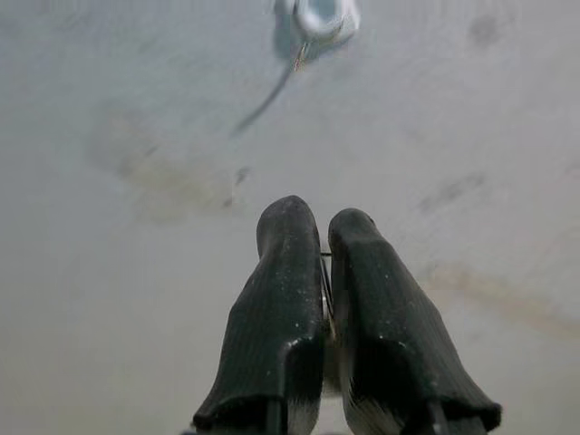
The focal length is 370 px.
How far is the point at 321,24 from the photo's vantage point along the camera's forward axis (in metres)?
0.216

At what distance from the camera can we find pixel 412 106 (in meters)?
0.229

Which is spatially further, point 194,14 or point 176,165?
point 176,165

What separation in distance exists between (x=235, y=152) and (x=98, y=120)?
0.091m

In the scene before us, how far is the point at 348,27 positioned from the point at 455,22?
0.206ft

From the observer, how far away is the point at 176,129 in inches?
9.43

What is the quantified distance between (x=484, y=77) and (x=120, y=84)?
0.227 m

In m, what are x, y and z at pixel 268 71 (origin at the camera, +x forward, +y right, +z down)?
(0.227, -0.013, -0.088)

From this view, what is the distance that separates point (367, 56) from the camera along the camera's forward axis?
0.731 feet

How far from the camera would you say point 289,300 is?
0.061 meters

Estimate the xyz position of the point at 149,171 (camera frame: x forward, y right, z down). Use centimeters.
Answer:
(24.8, -9.5, -2.8)

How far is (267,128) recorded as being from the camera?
237mm

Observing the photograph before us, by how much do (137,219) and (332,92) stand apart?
0.158 metres

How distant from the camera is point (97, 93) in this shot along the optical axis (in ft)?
0.767

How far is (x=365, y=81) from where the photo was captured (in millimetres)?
227

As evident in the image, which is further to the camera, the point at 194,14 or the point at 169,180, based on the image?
the point at 169,180

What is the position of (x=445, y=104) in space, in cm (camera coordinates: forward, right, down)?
(22.8, 9.7, -6.8)

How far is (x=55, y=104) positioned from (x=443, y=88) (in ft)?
0.809

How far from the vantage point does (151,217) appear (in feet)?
0.838

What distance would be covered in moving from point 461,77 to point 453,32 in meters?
0.027
